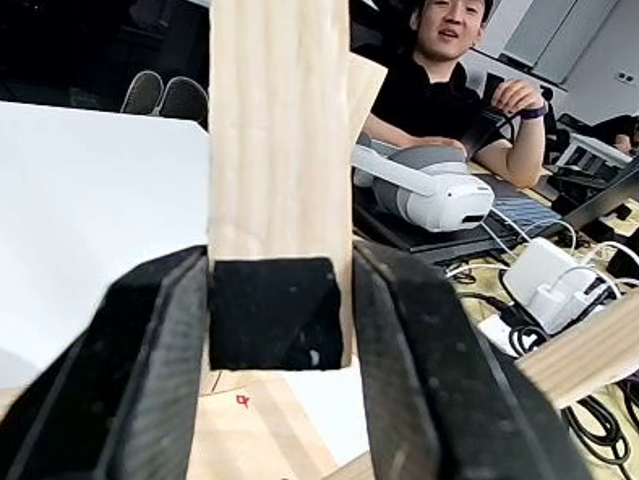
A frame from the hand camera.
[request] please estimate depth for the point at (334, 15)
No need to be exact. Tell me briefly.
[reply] Somewhere near 10 cm.
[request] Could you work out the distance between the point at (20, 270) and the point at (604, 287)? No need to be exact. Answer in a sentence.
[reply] My estimate is 57 cm.
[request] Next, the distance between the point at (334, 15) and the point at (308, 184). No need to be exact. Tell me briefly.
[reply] Estimated: 4 cm.
